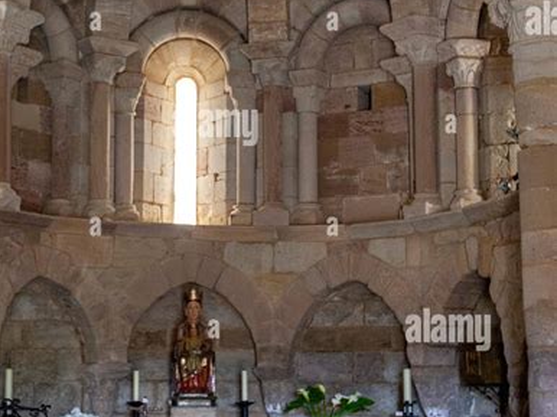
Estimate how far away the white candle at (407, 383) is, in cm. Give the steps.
Edge pixels: (406, 367), (407, 404)
Real size ~ 32.2 cm
Size in the image = sqrt((407 - 406)**2 + (404 - 367)**2) = 37 px
Focal length ~ 1170 px
Distance from the camera = focal length * real size / size in the image = 1170 * 32.2 / 37 = 1018.2 cm
